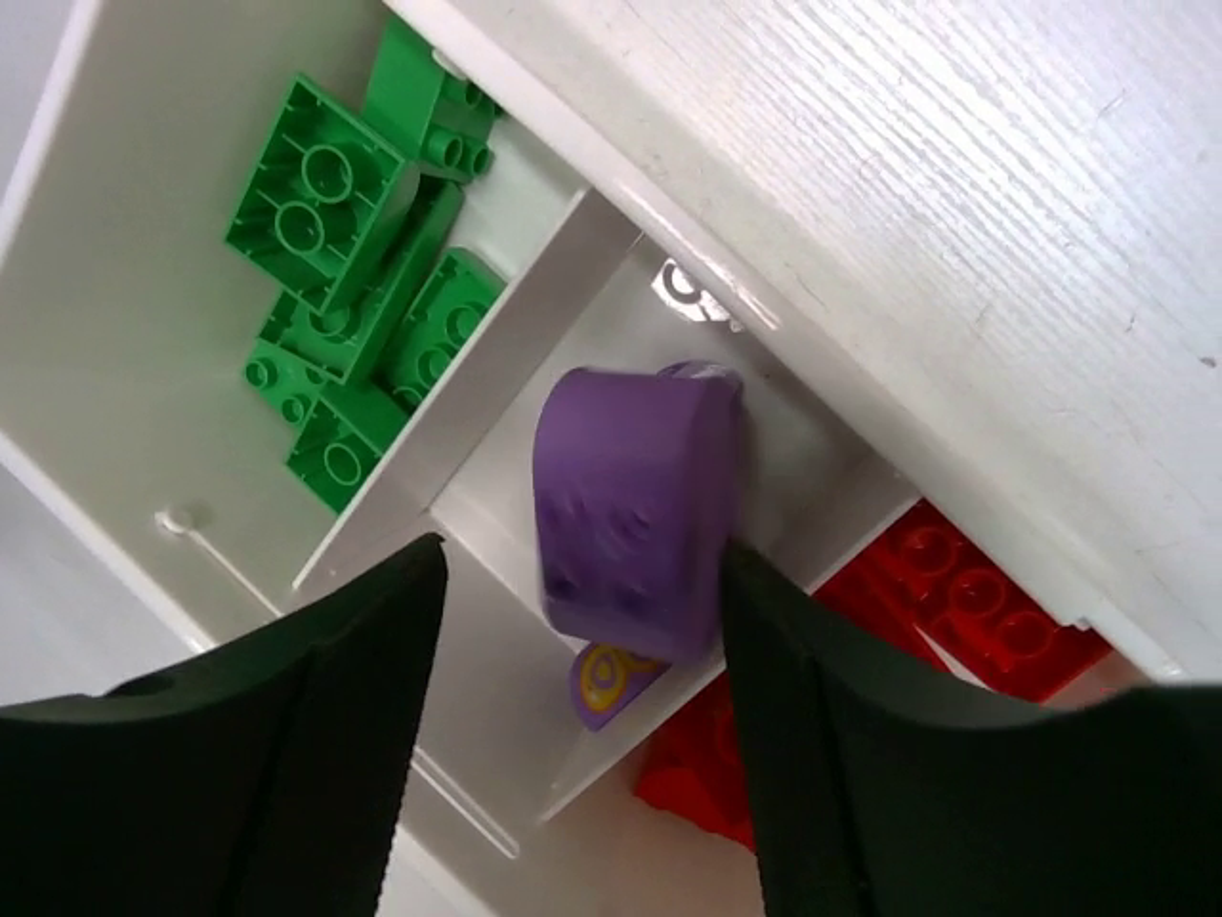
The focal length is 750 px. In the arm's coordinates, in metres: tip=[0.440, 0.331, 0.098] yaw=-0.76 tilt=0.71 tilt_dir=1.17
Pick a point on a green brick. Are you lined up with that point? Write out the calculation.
Green brick: at (354, 425)
Spot straight below the gripper: (581, 551)
Gap right in the picture ≈ -0.080 m
Gap up in the picture ≈ 0.014 m
Picture right, in the arm's axes = (cos(yaw), sin(yaw)) = (cos(-0.76), sin(-0.76)) = (0.725, -0.689)
Picture up, in the arm's axes = (-sin(yaw), cos(yaw)) = (0.689, 0.725)
Move = gap right × picture right + gap up × picture up = -0.080 × (0.725, -0.689) + 0.014 × (0.689, 0.725) = (-0.048, 0.065) m
New position = tip + move = (0.440, 0.331) + (-0.048, 0.065) = (0.392, 0.396) m
Length of the move = √((-0.048)² + 0.065²) = 0.081 m
Lined up (within 0.02 m)? 0.081 ≥ 0.02, so no
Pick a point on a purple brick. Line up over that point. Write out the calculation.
Purple brick: at (634, 449)
Spot straight below the gripper: (581, 551)
Gap right in the picture ≈ 0.010 m
Gap up in the picture ≈ 0.021 m
Picture right, in the arm's axes = (cos(yaw), sin(yaw)) = (cos(-0.76), sin(-0.76)) = (0.725, -0.689)
Picture up, in the arm's axes = (-sin(yaw), cos(yaw)) = (0.689, 0.725)
Move = gap right × picture right + gap up × picture up = 0.010 × (0.725, -0.689) + 0.021 × (0.689, 0.725) = (0.022, 0.008) m
New position = tip + move = (0.440, 0.331) + (0.022, 0.008) = (0.462, 0.339) m
Length of the move = √(0.022² + 0.008²) = 0.023 m
Lined up before the move (within 0.02 m)? 0.023 ≥ 0.02, so no
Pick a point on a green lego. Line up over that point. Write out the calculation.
Green lego: at (329, 195)
Spot straight below the gripper: (581, 551)
Gap right in the picture ≈ -0.075 m
Gap up in the picture ≈ 0.073 m
Picture right, in the arm's axes = (cos(yaw), sin(yaw)) = (cos(-0.76), sin(-0.76)) = (0.725, -0.689)
Picture up, in the arm's axes = (-sin(yaw), cos(yaw)) = (0.689, 0.725)
Move = gap right × picture right + gap up × picture up = -0.075 × (0.725, -0.689) + 0.073 × (0.689, 0.725) = (-0.004, 0.105) m
New position = tip + move = (0.440, 0.331) + (-0.004, 0.105) = (0.436, 0.436) m
Length of the move = √((-0.004)² + 0.105²) = 0.105 m
Lined up before the move (within 0.02 m)? 0.105 ≥ 0.02, so no
